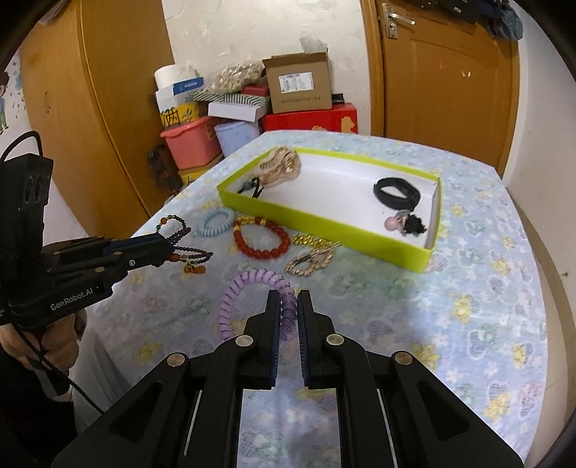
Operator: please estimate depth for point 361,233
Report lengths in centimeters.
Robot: 19.6 centimeters.
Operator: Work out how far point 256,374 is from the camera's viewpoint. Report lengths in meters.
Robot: 0.062 meters.
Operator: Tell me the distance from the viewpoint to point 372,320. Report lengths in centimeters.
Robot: 16.4 centimeters.
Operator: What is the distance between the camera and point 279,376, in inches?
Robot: 5.7 inches.
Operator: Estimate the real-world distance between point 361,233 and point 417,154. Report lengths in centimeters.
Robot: 30.2 centimeters.
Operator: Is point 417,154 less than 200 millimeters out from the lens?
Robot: Nope.
